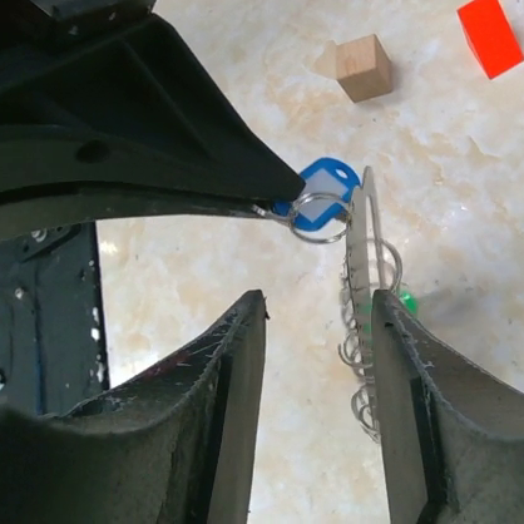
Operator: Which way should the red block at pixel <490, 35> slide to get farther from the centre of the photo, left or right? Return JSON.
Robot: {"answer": "right"}
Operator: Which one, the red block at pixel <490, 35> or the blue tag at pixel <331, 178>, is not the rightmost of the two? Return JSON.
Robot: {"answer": "the blue tag"}
